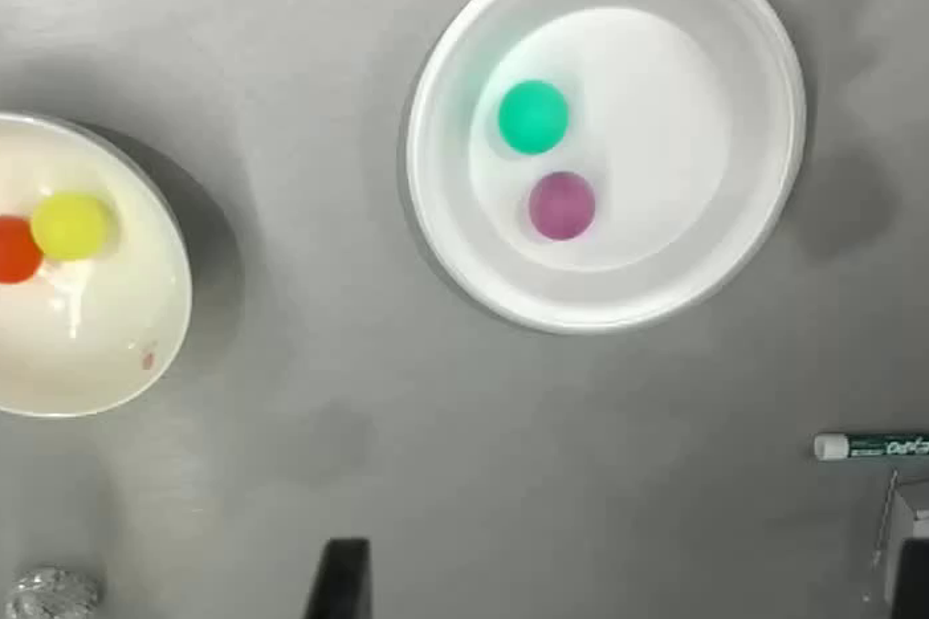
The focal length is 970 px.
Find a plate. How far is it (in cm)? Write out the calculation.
Position in the image: (668, 166)
Edges: (403, 151), (803, 151)
Apparent size = 803 − 403 = 400 px
Physical size ≈ 22.7 cm
Distance from the camera = focal length × physical size ÷ apparent size = 970 × 22.7 ÷ 400 = 55.0 cm
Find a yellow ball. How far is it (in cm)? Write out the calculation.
Position in the image: (72, 225)
Edges: (32, 232), (115, 218)
Apparent size = √((115 − 32)² + (232 − 218)²) = 84 px
Physical size ≈ 4.5 cm
Distance from the camera = focal length × physical size ÷ apparent size = 970 × 4.5 ÷ 84 = 52.0 cm
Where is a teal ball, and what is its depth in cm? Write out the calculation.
Position in the image: (533, 115)
Edges: (533, 80), (533, 155)
Apparent size = 155 − 80 = 75 px
Physical size ≈ 3.9 cm
Distance from the camera = focal length × physical size ÷ apparent size = 970 × 3.9 ÷ 75 = 50.4 cm
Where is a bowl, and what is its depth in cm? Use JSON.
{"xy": [12, 353], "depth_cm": 58.4}
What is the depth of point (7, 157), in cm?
53.4
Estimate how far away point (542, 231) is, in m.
0.564
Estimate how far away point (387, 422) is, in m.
0.672
